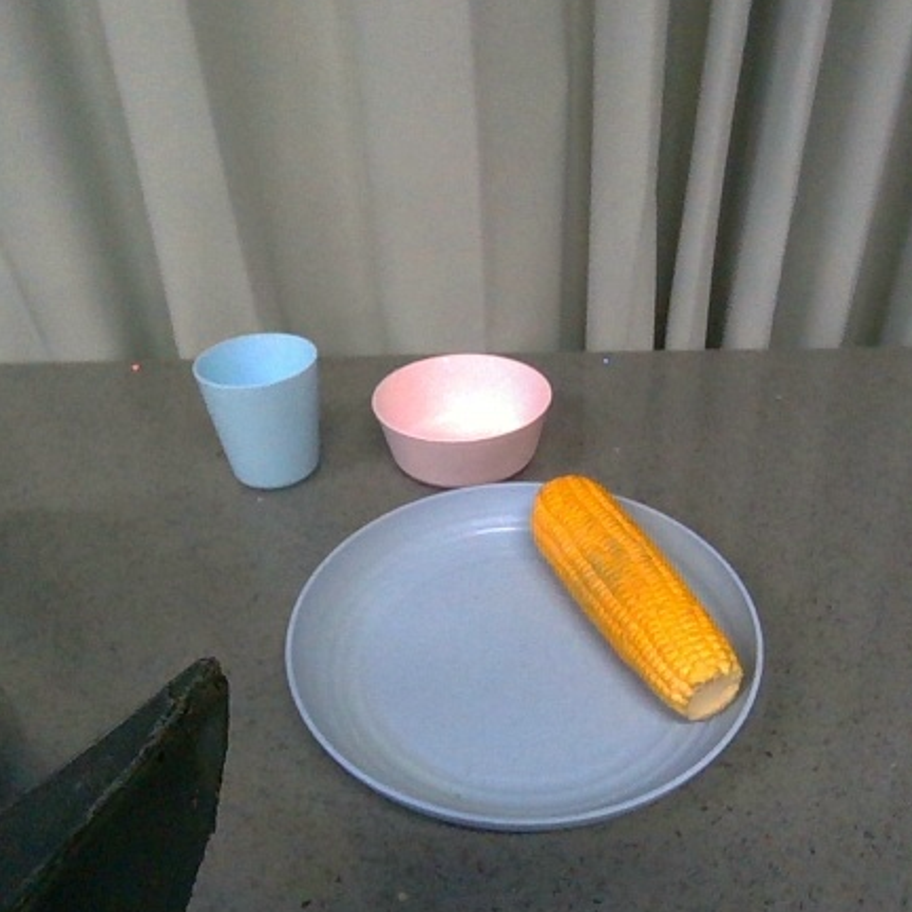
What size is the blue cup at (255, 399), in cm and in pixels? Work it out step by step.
Actual span ≈ 10.2 cm
Opposite edges: (255, 334), (255, 486)
Apparent span = 486 − 334 = 152 px
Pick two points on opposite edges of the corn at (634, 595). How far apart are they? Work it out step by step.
Actual span ≈ 4.6 cm
Opposite edges: (597, 625), (671, 566)
Apparent span = √((671 − 597)² + (625 − 566)²) = 95 px
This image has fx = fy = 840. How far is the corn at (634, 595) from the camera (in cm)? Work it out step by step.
Depth = focal length × actual span / apparent span = 840 × 4.6 / 95 = 40.7 cm
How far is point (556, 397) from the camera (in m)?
0.66
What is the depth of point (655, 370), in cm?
70.0
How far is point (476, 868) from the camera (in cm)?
32.8
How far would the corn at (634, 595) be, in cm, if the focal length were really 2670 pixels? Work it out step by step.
Depth = focal length × actual span / apparent span = 2670 × 4.6 / 95 = 129.3 cm
